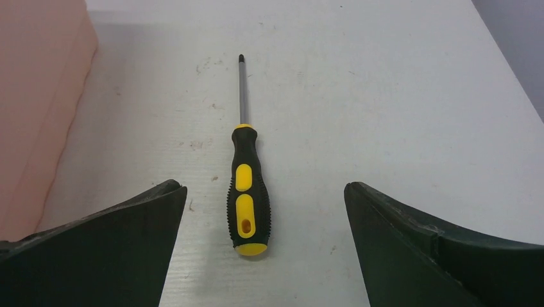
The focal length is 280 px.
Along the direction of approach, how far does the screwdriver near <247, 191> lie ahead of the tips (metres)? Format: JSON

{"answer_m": 0.020}

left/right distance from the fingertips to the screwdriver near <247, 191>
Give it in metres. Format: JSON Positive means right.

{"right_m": -0.012}

